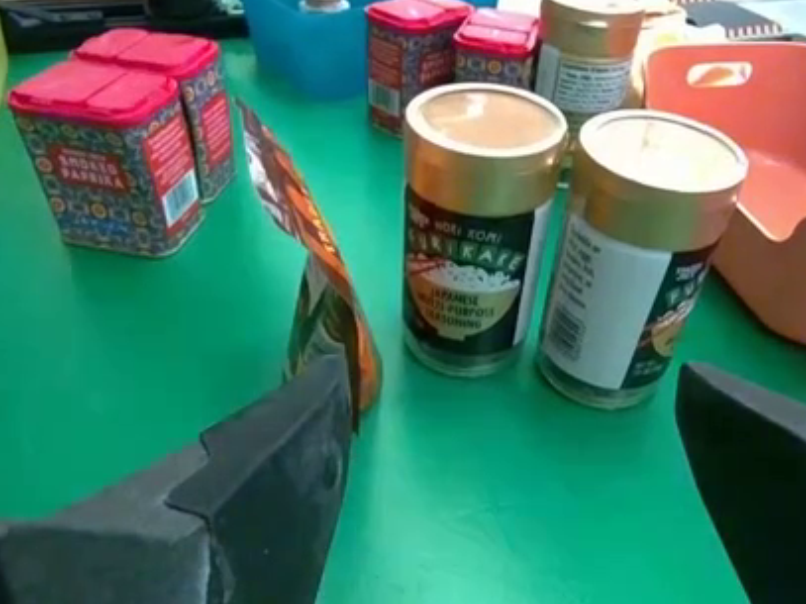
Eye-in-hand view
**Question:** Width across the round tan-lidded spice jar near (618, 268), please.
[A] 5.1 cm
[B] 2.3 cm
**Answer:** [A] 5.1 cm

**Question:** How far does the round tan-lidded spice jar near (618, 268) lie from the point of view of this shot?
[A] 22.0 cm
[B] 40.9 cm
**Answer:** [A] 22.0 cm

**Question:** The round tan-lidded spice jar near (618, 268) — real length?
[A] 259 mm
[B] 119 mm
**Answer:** [B] 119 mm

